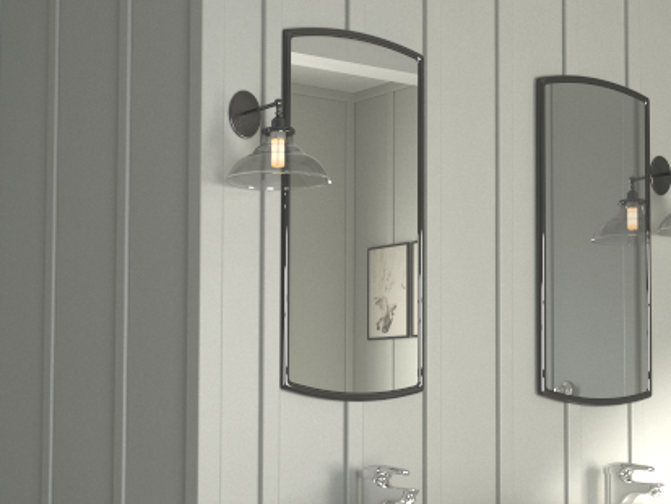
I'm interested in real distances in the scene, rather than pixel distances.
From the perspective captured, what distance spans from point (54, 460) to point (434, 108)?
134 centimetres

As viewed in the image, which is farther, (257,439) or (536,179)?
(536,179)

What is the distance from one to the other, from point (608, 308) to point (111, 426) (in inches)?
54.6

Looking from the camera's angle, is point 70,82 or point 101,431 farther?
point 70,82

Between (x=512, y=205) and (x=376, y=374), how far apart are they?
634 millimetres

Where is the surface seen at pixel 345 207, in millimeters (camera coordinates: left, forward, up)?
(-21, 3418, 104)

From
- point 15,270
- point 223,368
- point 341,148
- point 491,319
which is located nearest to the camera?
point 223,368

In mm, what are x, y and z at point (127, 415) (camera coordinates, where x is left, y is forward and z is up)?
(500, 3408, -392)

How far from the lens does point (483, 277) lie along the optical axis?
145 inches

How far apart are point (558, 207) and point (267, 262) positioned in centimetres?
94

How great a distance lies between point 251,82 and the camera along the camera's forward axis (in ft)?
10.9

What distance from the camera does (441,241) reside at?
360cm

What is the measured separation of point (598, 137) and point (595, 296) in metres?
0.43

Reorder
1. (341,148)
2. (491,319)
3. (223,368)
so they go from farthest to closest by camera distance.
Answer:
1. (491,319)
2. (341,148)
3. (223,368)

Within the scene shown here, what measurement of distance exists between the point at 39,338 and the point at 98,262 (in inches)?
14.9

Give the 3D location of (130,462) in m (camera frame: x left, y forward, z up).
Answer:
(0.49, 3.38, -0.50)

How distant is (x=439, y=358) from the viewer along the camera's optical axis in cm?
356

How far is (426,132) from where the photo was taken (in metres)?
3.60

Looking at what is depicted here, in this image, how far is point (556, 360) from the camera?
12.4 ft

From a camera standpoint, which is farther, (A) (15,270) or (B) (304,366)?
(A) (15,270)

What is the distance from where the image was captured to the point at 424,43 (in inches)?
143

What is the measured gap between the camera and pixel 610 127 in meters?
3.99

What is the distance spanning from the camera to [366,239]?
11.3 ft
